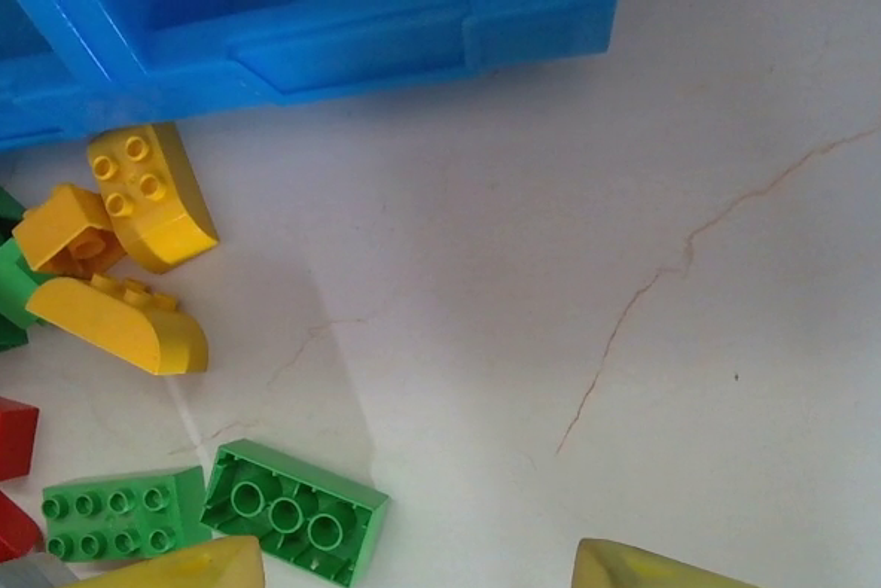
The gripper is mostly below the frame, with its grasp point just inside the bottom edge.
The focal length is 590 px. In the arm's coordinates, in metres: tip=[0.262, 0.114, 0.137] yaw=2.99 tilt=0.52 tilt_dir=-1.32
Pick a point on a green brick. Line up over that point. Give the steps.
Green brick: at (296, 515)
Where the gripper would land: (492, 450)
Offset right in the image ≈ -0.071 m
Offset up in the image ≈ -0.025 m
Image right, in the arm's axes = (cos(yaw), sin(yaw)) = (cos(2.99), sin(2.99)) = (-0.989, 0.151)
Image up, in the arm's axes = (-sin(yaw), cos(yaw)) = (-0.151, -0.989)
Move = offset right · image right + offset up · image up = -0.071 · (-0.989, 0.151) + (-0.025) · (-0.151, -0.989) = (0.074, 0.014) m
Target = tip + move = (0.262, 0.114) + (0.074, 0.014) = (0.336, 0.128) m
Distance to move = √(0.074² + 0.014²) = 0.075 m
Lined up already (within 0.02 m)? 0.075 ≥ 0.02, so no
